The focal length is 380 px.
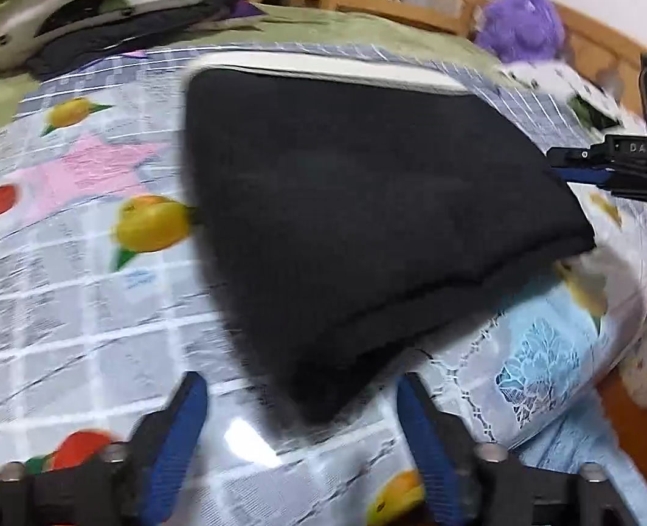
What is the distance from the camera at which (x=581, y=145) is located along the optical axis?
61.4cm

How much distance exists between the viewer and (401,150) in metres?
0.244

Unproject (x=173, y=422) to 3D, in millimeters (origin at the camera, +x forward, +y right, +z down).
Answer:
(83, -38, 40)

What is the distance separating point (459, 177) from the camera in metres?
0.233

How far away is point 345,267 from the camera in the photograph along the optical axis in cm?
15.9

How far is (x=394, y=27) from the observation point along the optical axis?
1.072 metres

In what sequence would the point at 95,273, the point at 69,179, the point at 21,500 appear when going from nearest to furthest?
the point at 21,500, the point at 95,273, the point at 69,179

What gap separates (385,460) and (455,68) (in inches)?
35.35

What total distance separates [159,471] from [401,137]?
249 mm

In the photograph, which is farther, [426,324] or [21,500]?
[426,324]

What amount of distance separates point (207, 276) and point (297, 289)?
69 mm

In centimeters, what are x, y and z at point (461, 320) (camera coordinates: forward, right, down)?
(20.8, 8.1, 3.3)

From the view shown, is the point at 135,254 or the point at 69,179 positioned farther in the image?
the point at 69,179

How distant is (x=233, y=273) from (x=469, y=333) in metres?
0.135

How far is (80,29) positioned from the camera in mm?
451

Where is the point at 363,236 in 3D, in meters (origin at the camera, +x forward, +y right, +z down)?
(0.173, 0.018, -0.012)

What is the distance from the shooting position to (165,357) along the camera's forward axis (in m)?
0.159

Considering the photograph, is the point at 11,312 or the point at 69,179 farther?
the point at 69,179

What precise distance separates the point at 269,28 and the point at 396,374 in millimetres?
836

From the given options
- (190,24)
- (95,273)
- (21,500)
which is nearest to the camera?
(21,500)

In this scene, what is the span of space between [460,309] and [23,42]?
74.6 centimetres

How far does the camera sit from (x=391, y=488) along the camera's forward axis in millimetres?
149

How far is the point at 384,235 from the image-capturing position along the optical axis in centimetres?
17.7
